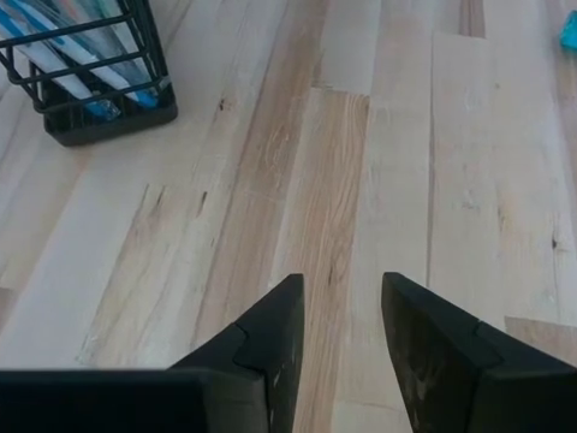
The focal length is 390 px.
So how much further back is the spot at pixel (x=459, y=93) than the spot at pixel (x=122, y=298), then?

6.2 cm

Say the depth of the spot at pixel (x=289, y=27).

31.3 cm

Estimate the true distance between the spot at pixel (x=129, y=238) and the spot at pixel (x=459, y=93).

24.6 cm

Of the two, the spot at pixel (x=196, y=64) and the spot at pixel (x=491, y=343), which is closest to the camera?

The spot at pixel (x=491, y=343)

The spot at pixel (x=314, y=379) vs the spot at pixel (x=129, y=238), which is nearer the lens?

The spot at pixel (x=314, y=379)

